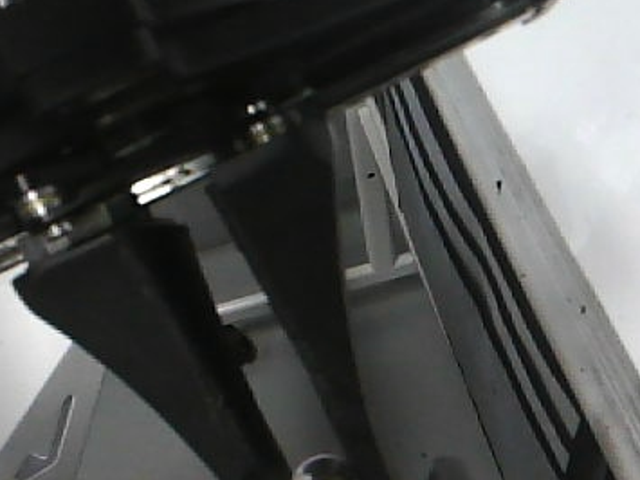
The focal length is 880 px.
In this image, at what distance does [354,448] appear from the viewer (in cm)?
16.1

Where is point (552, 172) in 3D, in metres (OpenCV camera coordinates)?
(0.080, -0.023, 0.306)

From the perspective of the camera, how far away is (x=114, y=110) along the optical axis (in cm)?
14.4

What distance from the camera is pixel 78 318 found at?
6.06 inches

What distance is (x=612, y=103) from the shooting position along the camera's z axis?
0.291 metres

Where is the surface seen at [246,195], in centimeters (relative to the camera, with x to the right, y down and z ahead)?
(-1.3, -0.8, 15.3)

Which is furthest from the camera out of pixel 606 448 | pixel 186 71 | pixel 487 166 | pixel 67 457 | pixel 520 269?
pixel 67 457

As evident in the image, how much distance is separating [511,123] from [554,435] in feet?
0.700

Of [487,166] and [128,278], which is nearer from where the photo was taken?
[128,278]

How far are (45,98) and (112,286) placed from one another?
3.4cm

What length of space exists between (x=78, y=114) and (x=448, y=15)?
0.073 meters

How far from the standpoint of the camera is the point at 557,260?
0.291 meters

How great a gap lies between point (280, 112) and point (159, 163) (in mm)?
22

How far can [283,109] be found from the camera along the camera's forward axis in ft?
0.505

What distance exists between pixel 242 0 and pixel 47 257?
54 millimetres

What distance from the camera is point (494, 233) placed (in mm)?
319

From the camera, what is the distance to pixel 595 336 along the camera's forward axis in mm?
271

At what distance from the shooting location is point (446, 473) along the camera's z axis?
101mm

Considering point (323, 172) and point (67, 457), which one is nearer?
point (323, 172)

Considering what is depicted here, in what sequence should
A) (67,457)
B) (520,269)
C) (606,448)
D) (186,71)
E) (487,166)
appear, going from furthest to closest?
(67,457) → (487,166) → (520,269) → (606,448) → (186,71)

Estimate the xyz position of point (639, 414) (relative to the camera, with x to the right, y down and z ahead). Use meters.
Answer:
(0.092, 0.050, 0.252)

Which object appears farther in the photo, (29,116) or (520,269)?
(520,269)

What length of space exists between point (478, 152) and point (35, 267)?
21.4cm
